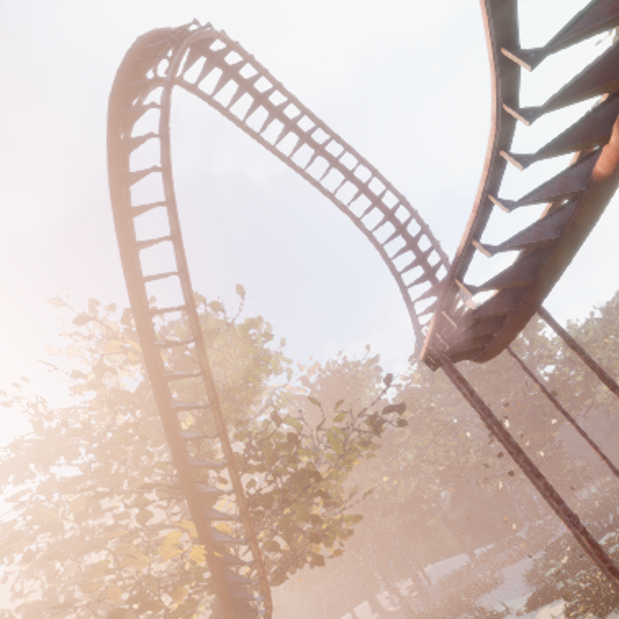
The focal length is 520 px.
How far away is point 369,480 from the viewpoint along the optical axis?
61.4 m

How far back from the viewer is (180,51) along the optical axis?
15.1m

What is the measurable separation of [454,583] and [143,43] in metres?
82.7

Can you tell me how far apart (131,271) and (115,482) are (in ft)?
25.8

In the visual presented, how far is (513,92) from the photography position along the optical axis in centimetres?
545

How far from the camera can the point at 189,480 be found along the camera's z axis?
48.1 feet

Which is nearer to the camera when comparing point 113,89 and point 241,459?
point 113,89

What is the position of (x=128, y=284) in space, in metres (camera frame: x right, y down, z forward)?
(-4.69, -0.60, 13.71)

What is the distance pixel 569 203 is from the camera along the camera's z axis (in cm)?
772

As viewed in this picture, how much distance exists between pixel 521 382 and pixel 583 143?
73.8 meters

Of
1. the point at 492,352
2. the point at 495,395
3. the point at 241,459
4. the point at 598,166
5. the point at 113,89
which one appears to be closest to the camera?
the point at 598,166

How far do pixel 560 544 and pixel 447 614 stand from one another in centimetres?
1238

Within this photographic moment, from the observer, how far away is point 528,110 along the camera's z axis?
5.36 meters

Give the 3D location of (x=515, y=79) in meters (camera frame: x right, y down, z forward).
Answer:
(2.03, -2.25, 5.29)

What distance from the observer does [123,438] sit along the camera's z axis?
1612 cm

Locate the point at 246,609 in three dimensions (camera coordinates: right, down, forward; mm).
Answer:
(-2135, 10197, 17110)

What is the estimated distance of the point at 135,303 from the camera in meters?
13.7

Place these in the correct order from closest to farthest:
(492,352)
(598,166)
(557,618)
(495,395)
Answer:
(598,166) → (492,352) → (557,618) → (495,395)

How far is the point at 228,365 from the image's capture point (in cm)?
2275

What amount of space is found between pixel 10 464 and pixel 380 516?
4671 cm

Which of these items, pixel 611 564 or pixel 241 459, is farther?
pixel 241 459

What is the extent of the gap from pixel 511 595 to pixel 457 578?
3588cm

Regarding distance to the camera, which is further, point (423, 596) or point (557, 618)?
point (423, 596)
